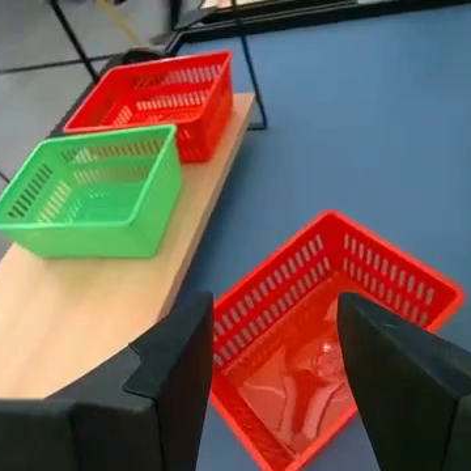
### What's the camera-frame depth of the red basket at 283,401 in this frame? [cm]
29.2 centimetres

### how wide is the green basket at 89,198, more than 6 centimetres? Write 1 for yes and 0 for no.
1

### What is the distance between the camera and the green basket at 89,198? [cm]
43.2 centimetres

